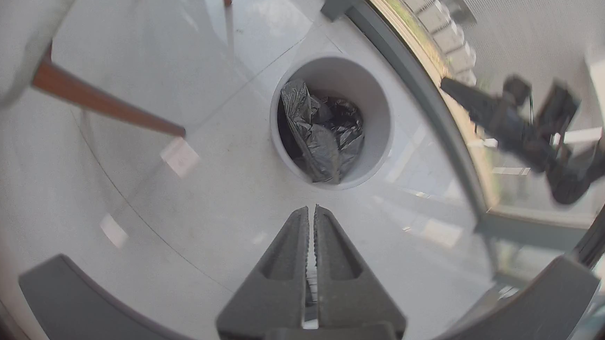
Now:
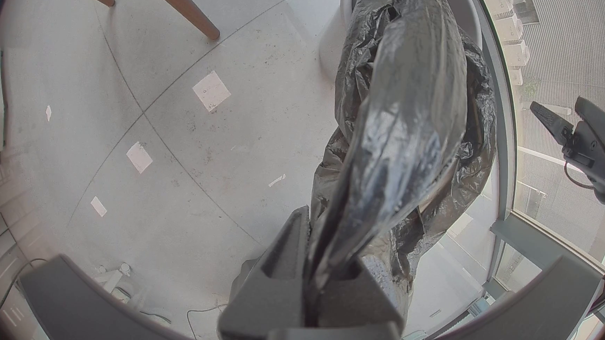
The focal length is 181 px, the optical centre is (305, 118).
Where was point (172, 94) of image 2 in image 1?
[151, 184]
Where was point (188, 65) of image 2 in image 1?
[162, 158]
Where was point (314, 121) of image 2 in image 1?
[276, 191]
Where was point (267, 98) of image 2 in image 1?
[234, 179]
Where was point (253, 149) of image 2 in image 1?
[229, 223]
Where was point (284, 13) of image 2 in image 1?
[237, 104]
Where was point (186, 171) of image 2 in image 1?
[174, 248]
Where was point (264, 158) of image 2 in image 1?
[240, 229]
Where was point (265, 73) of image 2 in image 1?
[228, 159]
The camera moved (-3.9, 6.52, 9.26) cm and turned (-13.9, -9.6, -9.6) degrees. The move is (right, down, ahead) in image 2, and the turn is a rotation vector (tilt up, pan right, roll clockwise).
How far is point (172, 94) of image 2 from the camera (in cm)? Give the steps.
Match in image 1: (151, 184)
Lens distortion: too large to triangulate
Depth ≈ 36.9 cm
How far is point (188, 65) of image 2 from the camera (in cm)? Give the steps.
Match in image 1: (162, 158)
Lens distortion: too large to triangulate
Depth ≈ 36.5 cm
